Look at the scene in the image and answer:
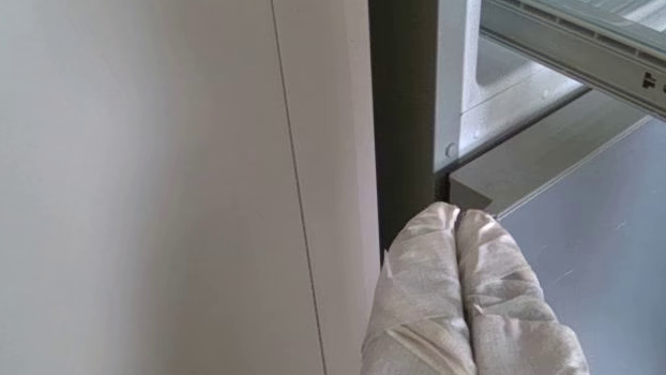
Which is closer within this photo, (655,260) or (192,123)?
(192,123)

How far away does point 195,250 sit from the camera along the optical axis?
1.473ft

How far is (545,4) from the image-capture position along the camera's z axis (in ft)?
1.610

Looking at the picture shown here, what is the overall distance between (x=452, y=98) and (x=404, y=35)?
6.1cm

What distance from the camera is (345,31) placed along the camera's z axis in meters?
0.443

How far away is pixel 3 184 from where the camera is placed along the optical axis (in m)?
0.352

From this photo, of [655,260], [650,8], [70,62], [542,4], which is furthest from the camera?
[655,260]

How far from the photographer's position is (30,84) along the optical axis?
0.338m

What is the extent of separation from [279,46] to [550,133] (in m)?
0.259

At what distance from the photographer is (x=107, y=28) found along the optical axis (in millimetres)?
349

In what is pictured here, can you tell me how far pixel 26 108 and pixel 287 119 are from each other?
0.152 metres

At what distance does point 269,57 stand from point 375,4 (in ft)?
0.337

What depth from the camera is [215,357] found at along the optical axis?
0.509 m

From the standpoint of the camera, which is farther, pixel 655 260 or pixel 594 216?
pixel 655 260

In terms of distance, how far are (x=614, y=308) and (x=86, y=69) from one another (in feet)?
2.043

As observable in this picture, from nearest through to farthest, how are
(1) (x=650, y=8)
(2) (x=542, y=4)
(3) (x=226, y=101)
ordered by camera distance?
1. (3) (x=226, y=101)
2. (2) (x=542, y=4)
3. (1) (x=650, y=8)

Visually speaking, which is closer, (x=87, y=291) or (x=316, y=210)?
(x=87, y=291)

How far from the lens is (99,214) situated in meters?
0.392

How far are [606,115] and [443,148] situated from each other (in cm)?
15.3

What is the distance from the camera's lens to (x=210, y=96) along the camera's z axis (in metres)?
0.402

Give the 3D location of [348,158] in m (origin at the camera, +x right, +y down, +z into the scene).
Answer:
(0.010, -0.020, 0.500)

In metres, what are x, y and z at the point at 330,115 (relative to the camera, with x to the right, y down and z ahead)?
(-0.002, -0.046, 0.469)

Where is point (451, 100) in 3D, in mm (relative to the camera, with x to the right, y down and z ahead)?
(84, -62, 513)
